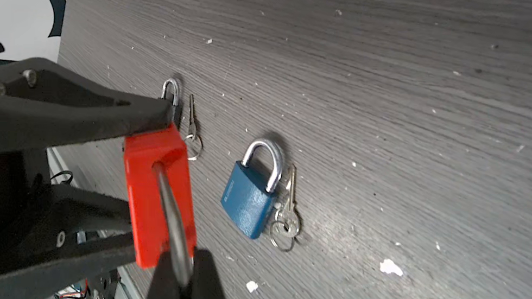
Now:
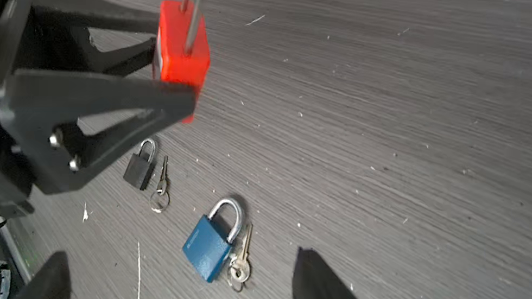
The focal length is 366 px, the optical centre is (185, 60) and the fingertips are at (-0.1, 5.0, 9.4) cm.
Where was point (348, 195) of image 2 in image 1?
[421, 117]
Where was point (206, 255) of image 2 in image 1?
[244, 210]
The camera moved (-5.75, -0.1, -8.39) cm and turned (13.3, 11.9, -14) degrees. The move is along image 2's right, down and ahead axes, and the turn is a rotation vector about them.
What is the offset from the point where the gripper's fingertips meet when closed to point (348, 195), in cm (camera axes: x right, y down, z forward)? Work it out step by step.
In image 1: (421, 117)
Lens distortion: small, but non-square pixels can throw off triangulation
Estimated depth: about 27.1 cm
Right of the camera: about 12.2 cm
Down from the camera: about 9.4 cm
From the fingertips = (right, down, depth) - fingertips = (12.2, 9.4, 27.1) - (-0.1, 5.0, 9.4) = (12.3, 4.4, 17.7) cm
Is that point where the fingertips would close? no
